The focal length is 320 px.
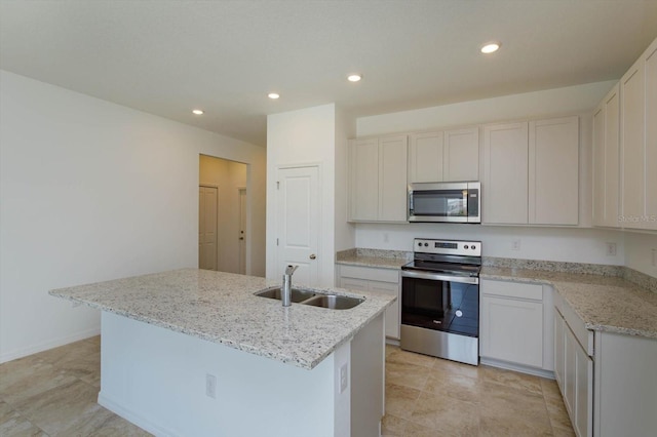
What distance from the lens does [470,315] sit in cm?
300

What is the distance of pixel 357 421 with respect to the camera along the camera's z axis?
5.47 feet

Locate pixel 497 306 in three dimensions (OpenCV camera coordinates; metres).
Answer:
(1.55, 0.81, 2.90)

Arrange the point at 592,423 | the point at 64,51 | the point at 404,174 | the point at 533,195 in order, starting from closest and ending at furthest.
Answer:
the point at 592,423
the point at 64,51
the point at 533,195
the point at 404,174

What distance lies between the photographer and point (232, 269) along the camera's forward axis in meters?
6.61

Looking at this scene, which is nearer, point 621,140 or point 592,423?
point 592,423

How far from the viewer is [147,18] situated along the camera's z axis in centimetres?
206

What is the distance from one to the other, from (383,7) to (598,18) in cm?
137

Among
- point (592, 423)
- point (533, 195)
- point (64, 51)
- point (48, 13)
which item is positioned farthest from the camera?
point (533, 195)

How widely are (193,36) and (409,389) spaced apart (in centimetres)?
318

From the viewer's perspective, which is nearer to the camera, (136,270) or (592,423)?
(592,423)

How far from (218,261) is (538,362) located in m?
5.47

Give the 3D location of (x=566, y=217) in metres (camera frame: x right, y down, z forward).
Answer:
(2.15, 0.00, 2.85)

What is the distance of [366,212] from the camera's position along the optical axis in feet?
12.5

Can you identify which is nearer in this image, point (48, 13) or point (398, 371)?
point (48, 13)

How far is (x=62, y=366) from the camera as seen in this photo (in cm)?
288

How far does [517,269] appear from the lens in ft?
10.6

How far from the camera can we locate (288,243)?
3924mm

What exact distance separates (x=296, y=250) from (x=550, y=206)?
105 inches

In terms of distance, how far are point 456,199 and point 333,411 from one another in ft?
8.05

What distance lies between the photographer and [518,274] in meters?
2.96

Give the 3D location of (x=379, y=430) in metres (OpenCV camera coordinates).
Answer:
(0.32, 1.34, 1.99)

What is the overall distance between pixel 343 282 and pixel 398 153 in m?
1.62
